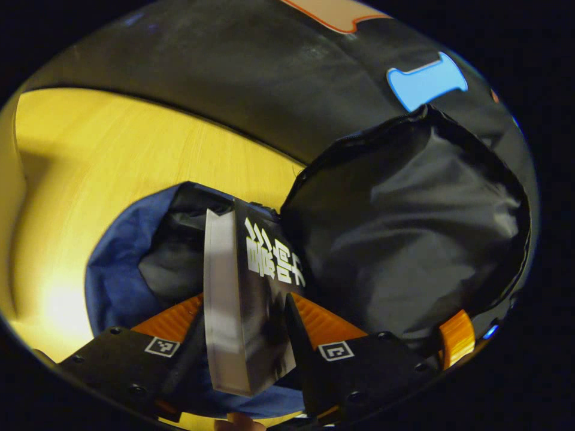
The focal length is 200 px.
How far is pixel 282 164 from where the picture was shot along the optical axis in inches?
17.96

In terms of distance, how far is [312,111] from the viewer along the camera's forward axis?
0.312 meters

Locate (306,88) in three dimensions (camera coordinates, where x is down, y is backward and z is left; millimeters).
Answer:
(-241, -254, -44)

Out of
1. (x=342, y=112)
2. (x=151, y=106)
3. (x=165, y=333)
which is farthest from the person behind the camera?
(x=342, y=112)

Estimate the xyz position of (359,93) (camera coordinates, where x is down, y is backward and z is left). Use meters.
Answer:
(-0.249, -0.264, -0.144)

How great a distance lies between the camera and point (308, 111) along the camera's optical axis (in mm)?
311

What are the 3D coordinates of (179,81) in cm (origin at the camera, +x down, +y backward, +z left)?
(-24.2, -19.0, 15.2)

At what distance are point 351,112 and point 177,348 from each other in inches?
16.99

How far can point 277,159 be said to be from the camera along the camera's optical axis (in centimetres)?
44.5

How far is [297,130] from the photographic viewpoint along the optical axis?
0.364m

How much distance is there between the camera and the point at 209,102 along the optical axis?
25.6cm

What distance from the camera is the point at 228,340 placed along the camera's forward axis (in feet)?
0.270

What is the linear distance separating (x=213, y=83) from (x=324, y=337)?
0.359 m

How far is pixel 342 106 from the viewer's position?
298 mm

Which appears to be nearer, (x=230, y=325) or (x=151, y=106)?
(x=230, y=325)

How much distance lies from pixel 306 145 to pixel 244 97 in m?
0.196

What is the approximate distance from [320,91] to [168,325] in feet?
1.261

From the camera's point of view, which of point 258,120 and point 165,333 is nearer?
point 165,333

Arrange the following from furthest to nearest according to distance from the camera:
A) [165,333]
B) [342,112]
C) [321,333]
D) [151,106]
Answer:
1. [342,112]
2. [151,106]
3. [321,333]
4. [165,333]

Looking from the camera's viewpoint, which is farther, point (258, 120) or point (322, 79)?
point (258, 120)

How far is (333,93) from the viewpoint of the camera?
0.875ft

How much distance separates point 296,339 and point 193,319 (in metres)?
0.059

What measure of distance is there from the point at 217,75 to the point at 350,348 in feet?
1.176
